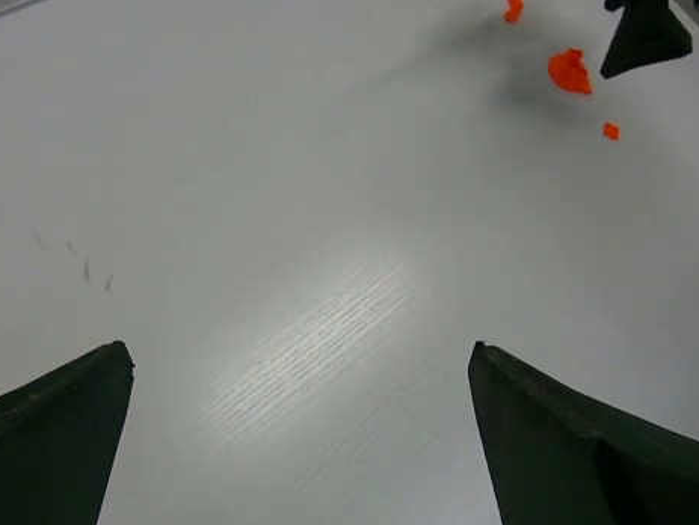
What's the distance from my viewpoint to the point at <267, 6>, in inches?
21.6 inches
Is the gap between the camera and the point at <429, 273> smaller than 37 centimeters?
no
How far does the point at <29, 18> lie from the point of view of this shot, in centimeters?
46.8 centimeters
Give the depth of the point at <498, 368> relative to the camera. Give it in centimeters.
12.7 centimeters
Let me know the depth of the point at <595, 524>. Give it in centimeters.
8.2 centimeters
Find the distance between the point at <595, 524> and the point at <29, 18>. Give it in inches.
21.1 inches
